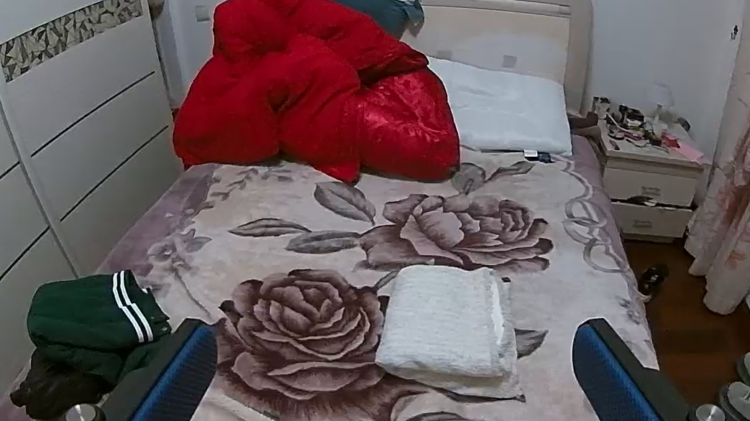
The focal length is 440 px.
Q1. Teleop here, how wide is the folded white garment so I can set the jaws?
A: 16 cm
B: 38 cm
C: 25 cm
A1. C

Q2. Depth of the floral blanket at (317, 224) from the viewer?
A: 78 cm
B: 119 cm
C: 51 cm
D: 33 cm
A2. B

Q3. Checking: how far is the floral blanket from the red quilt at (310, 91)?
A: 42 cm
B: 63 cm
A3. A

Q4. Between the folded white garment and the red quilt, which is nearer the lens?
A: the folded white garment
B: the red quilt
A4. A

